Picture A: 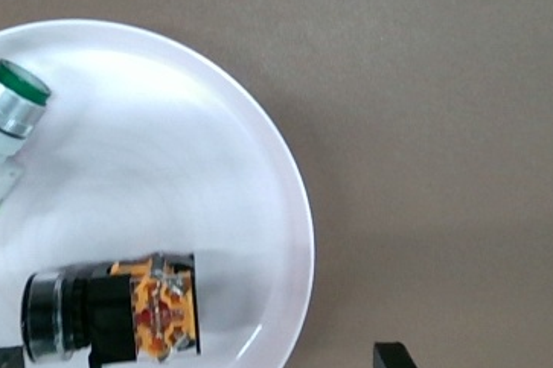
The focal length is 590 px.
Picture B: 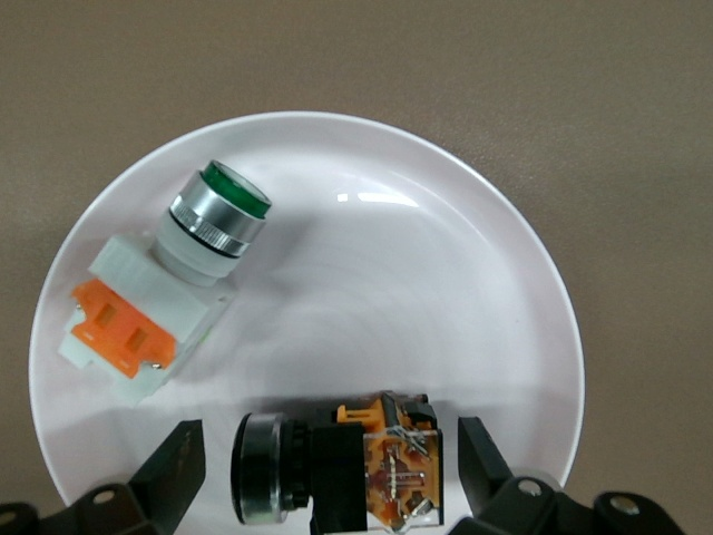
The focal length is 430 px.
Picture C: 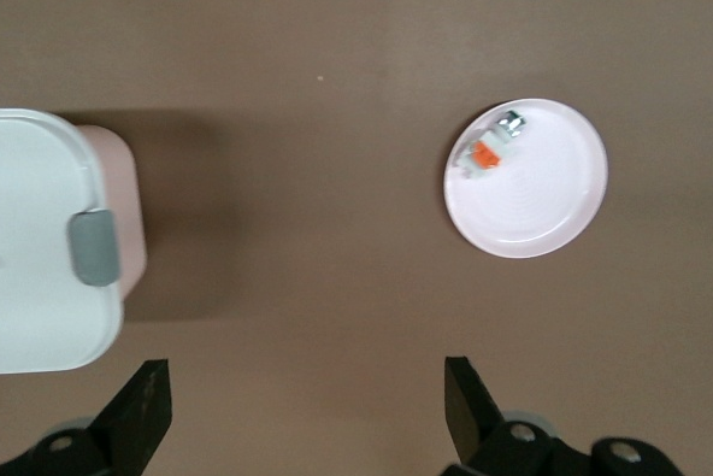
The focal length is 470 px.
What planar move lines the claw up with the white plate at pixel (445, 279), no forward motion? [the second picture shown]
Right by 1.6 inches / up by 2.2 inches.
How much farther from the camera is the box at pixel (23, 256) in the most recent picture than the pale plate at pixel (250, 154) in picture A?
6.2 inches.
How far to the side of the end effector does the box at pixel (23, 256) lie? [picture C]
Left by 10.2 inches.
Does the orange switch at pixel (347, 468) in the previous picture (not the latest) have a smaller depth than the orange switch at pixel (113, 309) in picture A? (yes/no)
Yes.
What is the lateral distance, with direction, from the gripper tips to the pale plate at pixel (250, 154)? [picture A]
Right by 0.7 inches.
